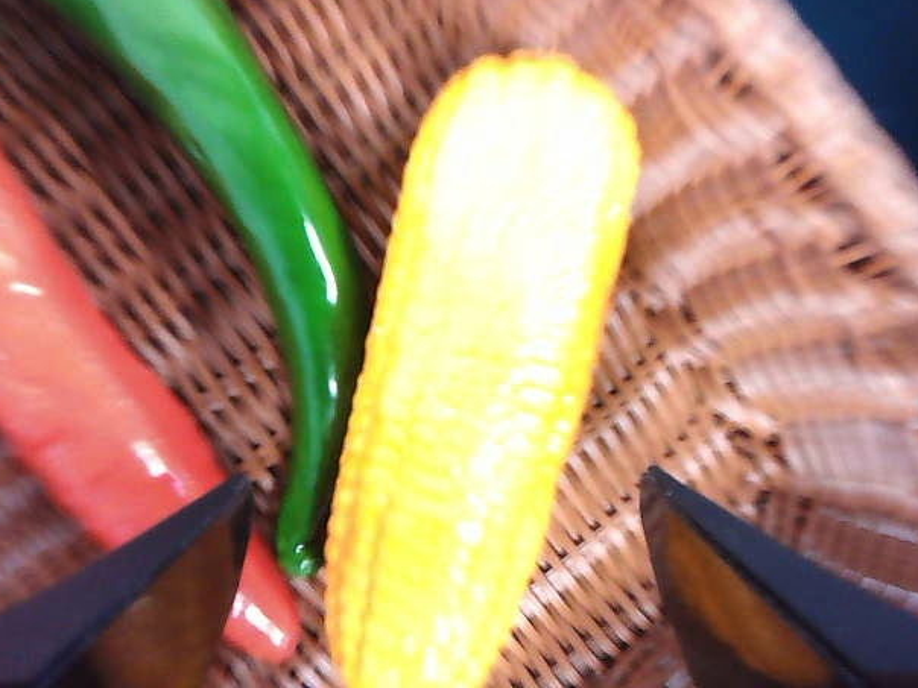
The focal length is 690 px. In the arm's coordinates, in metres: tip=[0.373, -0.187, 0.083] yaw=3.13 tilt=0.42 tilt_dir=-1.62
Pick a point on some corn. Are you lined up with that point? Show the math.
Corn: at (514, 216)
Spot straight below the gripper: (454, 489)
Error right in the image: about 0.010 m
Error up in the image: about 0.050 m
Image right, in the arm's axes = (cos(yaw), sin(yaw)) = (cos(3.13), sin(3.13)) = (-1.000, 0.012)
Image up, in the arm's axes = (-sin(yaw), cos(yaw)) = (-0.012, -1.000)
Move = error right * image right + error up * image up = 0.010 * (-1.000, 0.012) + 0.050 * (-0.012, -1.000) = (-0.011, -0.050) m
Goal = tip + move = (0.373, -0.187) + (-0.011, -0.050) = (0.362, -0.237) m
Length of the move = sqrt((-0.011)^2 + (-0.050)^2) = 0.051 m
Lined up (within 0.02 m)? 0.051 >= 0.02, so no
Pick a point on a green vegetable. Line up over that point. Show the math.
Green vegetable: at (158, 18)
Spot straight below the gripper: (454, 489)
Error right in the image: about -0.058 m
Error up in the image: about 0.092 m
Image right, in the arm's axes = (cos(yaw), sin(yaw)) = (cos(3.13), sin(3.13)) = (-1.000, 0.012)
Image up, in the arm's axes = (-sin(yaw), cos(yaw)) = (-0.012, -1.000)
Move = error right * image right + error up * image up = -0.058 * (-1.000, 0.012) + 0.092 * (-0.012, -1.000) = (0.057, -0.093) m
Goal = tip + move = (0.373, -0.187) + (0.057, -0.093) = (0.430, -0.280) m
Length of the move = sqrt(0.057^2 + (-0.093)^2) = 0.109 m
Lined up to begin with (within 0.02 m)? 0.109 >= 0.02, so no
